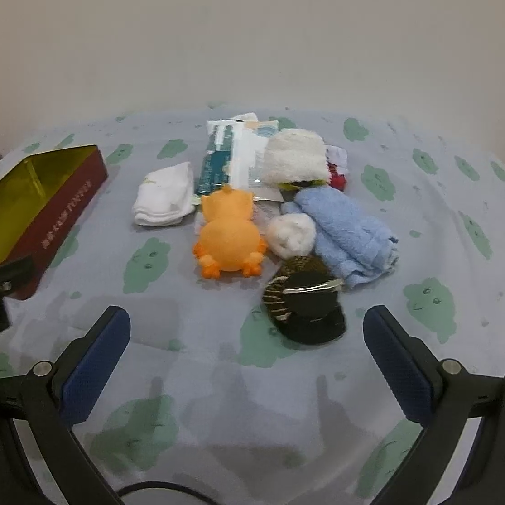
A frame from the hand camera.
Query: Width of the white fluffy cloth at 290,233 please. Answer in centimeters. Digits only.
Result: 4.1
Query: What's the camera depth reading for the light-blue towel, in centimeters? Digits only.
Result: 20.6
